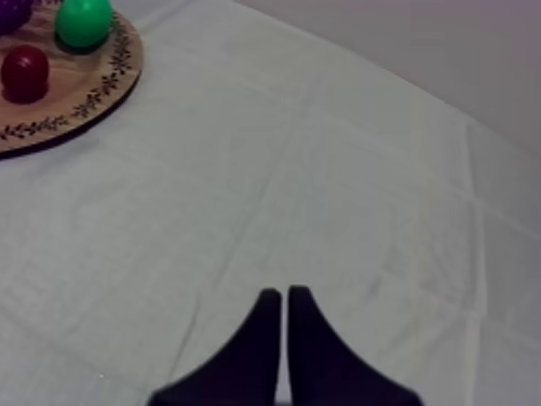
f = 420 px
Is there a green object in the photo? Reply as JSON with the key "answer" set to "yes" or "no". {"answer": "yes"}
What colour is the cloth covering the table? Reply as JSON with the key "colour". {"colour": "white"}
Compute the depth of the board located at (x=35, y=107) in camera coordinates. Give it in inches. A rough figure will do. approx. 15 inches
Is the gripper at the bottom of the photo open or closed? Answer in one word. Closed
